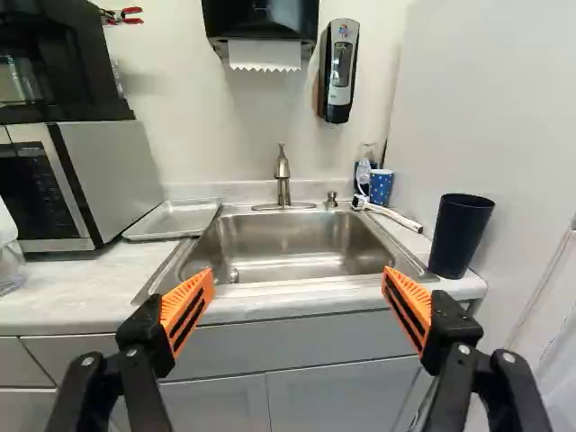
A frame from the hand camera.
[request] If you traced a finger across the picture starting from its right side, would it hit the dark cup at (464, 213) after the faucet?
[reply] no
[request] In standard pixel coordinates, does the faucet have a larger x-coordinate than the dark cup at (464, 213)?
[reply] no
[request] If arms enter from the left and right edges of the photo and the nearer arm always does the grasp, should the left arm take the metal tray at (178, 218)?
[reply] yes
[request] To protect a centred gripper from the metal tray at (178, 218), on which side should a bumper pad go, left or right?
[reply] left
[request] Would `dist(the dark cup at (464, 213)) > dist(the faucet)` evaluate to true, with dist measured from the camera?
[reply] no
